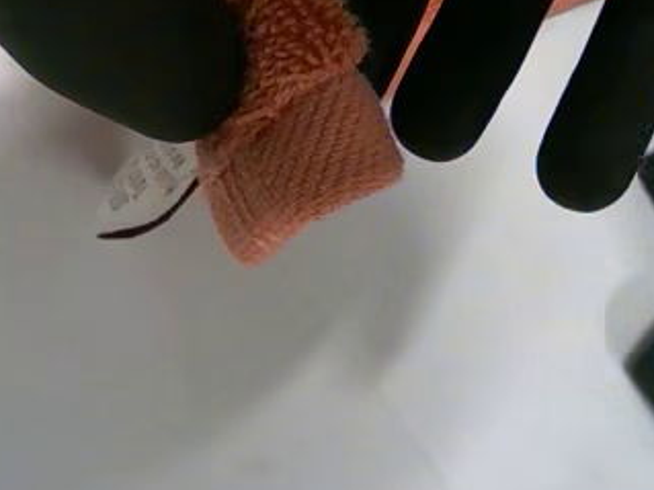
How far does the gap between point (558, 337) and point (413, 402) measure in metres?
0.055

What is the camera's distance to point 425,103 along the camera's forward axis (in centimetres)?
12.7

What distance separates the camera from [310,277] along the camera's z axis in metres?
0.188

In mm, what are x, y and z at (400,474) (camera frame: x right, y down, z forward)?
(16, 50, 181)

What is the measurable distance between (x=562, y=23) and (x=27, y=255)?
8.25 inches

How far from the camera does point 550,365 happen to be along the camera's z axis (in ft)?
0.710

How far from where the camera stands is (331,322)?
0.187 m

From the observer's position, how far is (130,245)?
0.555 feet

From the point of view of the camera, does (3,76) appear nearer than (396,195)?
Yes

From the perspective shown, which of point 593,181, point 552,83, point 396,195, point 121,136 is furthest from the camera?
point 552,83

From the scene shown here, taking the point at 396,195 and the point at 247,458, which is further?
the point at 396,195

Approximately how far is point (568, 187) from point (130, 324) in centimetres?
9.1

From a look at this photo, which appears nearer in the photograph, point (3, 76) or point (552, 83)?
point (3, 76)

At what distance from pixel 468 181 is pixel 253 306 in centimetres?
8.2

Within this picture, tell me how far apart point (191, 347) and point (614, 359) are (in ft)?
0.411

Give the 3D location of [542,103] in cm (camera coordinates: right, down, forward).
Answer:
(7.1, -4.7, 26.2)

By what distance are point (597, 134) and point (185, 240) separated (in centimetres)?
9.3

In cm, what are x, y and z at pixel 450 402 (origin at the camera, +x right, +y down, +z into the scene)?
(2.9, 3.7, 19.6)

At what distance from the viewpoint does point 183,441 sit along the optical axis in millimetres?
160

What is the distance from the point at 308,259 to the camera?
0.621 ft

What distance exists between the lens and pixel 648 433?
0.737ft

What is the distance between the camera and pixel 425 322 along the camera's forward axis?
7.90 inches

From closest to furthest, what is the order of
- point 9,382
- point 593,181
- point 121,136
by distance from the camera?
1. point 593,181
2. point 9,382
3. point 121,136
